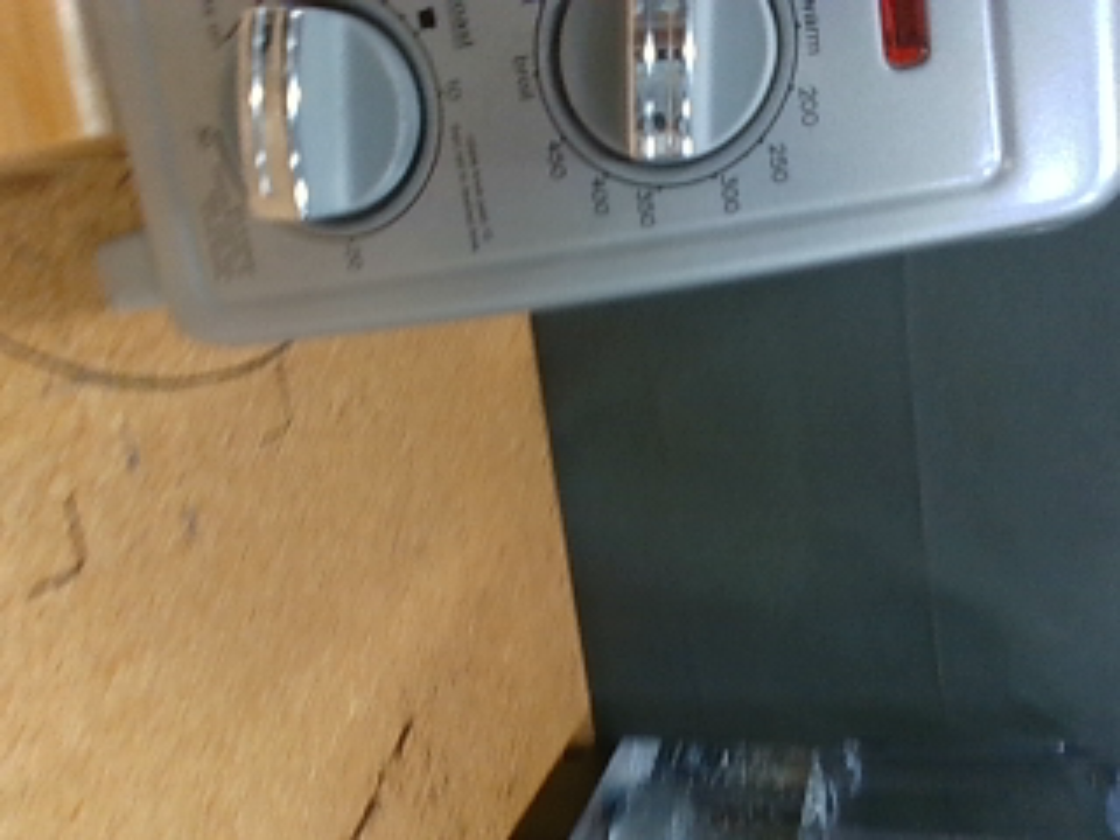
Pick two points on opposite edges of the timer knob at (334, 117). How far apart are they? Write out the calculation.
Actual size ≈ 3.1 cm
Edges: (239, 117), (421, 117)
Apparent size = 421 − 239 = 182 px
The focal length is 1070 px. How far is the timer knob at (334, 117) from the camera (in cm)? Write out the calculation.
Distance from the camera = focal length × actual size / apparent size = 1070 × 3.1 / 182 = 18.2 cm
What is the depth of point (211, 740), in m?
0.322
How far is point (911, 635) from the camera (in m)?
0.555
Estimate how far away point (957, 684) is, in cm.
55.7
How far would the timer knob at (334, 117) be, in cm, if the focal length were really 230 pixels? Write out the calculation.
Distance from the camera = focal length × actual size / apparent size = 230 × 3.1 / 182 = 3.9 cm
